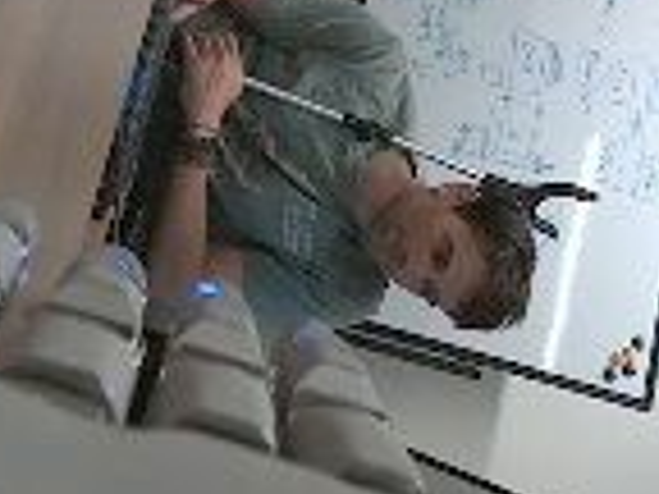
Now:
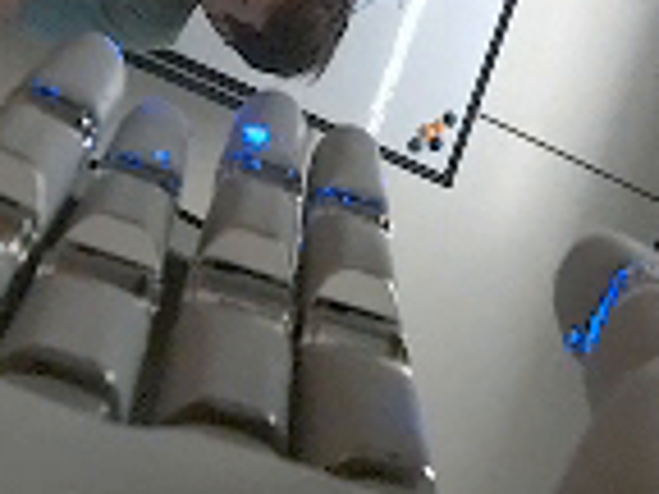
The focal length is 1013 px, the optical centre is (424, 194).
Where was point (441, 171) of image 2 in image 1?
[638, 396]
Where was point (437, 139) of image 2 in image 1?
[629, 365]
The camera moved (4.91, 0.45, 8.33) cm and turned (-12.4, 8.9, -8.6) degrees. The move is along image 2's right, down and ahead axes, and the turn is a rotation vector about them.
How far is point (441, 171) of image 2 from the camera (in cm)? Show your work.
Match in image 1: (638, 396)
Lens distortion: small, but non-square pixels can throw off triangulation
Depth ≈ 210.9 cm
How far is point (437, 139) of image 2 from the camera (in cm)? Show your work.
Match in image 1: (629, 365)
Lens distortion: small, but non-square pixels can throw off triangulation
Depth ≈ 210.0 cm
